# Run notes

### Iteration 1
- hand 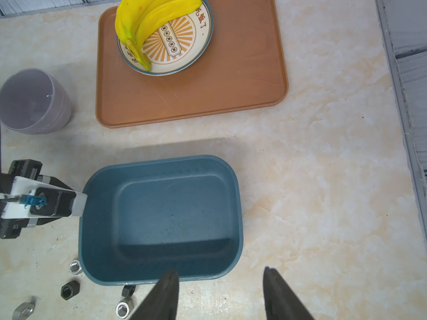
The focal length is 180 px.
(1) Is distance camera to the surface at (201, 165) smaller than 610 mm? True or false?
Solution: True.
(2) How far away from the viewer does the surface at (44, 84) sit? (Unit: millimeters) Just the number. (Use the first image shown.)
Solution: 376
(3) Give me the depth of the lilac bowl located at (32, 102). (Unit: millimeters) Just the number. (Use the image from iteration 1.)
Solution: 379

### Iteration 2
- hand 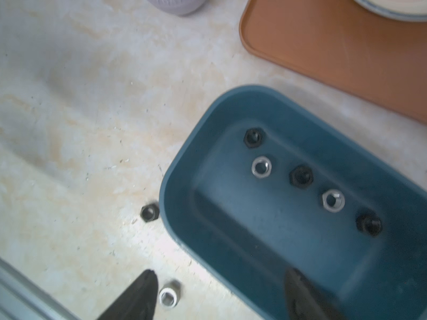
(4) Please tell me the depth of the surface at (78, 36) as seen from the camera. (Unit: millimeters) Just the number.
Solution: 289
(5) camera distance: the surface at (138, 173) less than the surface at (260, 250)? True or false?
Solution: False.
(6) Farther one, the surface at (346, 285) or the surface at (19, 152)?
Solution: surface at (19, 152)
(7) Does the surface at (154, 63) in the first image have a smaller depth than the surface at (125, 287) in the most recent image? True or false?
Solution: False.
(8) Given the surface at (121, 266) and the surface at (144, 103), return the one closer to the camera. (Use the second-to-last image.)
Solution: surface at (121, 266)
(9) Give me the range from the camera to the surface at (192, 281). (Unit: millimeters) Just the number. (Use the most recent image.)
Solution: 227
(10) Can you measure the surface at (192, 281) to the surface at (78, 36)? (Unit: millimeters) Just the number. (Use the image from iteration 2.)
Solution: 369
